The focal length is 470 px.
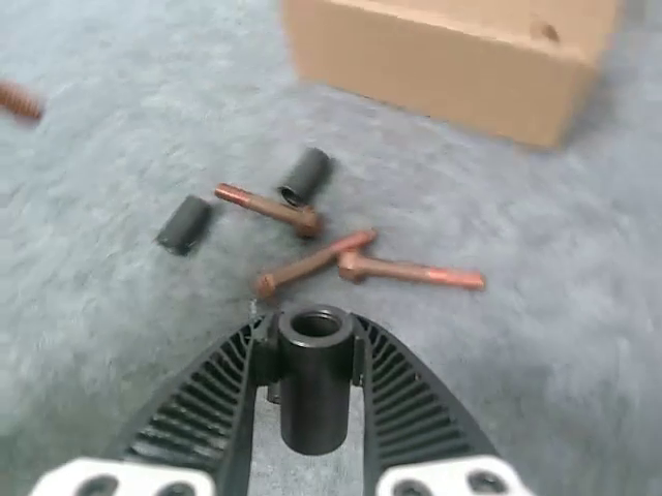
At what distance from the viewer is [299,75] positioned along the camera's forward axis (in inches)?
13.39

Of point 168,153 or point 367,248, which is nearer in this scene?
point 367,248

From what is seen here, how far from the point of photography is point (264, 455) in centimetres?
22.0

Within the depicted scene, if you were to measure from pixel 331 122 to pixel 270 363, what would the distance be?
22.8 centimetres

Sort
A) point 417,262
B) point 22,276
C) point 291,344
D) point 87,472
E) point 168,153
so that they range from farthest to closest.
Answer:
point 168,153, point 22,276, point 417,262, point 291,344, point 87,472

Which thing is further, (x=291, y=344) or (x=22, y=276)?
(x=22, y=276)

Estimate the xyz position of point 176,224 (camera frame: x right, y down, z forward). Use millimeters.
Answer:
(-86, -10, 272)

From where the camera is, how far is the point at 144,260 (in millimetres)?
280

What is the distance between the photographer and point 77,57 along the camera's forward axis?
388mm

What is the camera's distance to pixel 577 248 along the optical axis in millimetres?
250

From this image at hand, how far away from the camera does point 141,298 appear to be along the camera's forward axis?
26.8cm

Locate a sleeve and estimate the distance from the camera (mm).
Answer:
(311, 393), 121 mm

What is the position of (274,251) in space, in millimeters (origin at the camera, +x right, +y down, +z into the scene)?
(-30, 5, 273)

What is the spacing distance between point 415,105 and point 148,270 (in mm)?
194

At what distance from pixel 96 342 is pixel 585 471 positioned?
0.24 meters

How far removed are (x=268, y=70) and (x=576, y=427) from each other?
29.7 centimetres

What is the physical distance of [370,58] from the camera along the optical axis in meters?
0.29

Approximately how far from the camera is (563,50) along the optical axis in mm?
227
